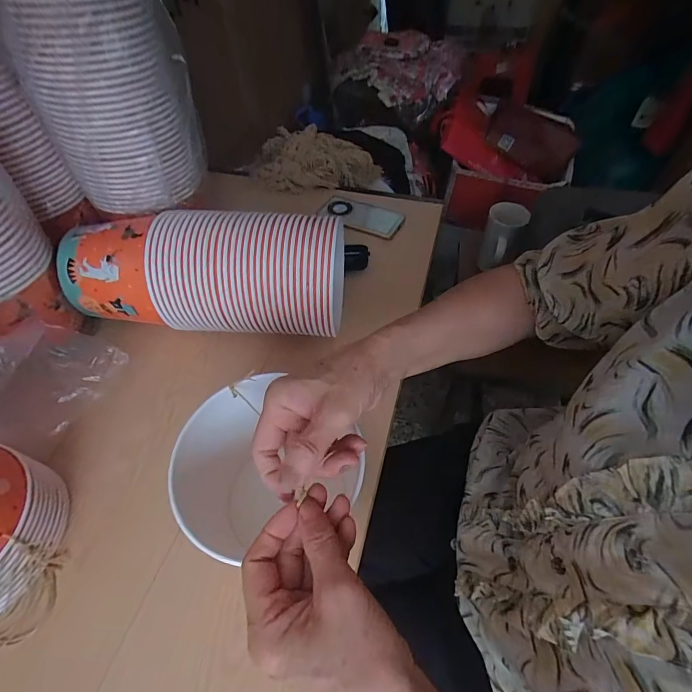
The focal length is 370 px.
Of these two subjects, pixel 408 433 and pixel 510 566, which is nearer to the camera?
pixel 510 566

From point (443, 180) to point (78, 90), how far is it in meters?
1.135

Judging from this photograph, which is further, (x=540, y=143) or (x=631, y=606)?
(x=540, y=143)

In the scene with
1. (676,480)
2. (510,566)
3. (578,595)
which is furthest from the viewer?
(510,566)

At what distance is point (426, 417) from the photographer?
1.124 m

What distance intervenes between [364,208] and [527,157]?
2.885ft

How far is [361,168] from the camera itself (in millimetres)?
826

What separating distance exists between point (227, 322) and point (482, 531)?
39.6 cm

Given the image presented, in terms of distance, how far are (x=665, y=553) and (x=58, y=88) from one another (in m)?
0.660

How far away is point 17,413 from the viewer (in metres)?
0.431

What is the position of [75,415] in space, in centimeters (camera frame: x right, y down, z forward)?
(-31.8, 8.1, 43.8)

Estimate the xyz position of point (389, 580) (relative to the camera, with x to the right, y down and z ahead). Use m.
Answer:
(0.051, 0.274, 0.435)

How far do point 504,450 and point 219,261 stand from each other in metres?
0.425

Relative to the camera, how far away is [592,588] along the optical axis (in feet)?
0.790

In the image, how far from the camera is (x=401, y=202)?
0.776 m

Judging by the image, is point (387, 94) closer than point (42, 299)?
No

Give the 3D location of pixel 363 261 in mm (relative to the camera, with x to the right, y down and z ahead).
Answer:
(31, -146, 644)

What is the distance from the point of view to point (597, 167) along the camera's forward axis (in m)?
1.453

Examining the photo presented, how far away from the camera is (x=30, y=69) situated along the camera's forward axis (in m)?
0.396

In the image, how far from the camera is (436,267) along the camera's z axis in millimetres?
1420

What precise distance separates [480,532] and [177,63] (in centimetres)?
62.1

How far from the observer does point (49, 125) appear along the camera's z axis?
1.475ft

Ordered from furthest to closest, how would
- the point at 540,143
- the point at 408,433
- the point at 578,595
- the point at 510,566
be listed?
the point at 540,143 → the point at 408,433 → the point at 510,566 → the point at 578,595
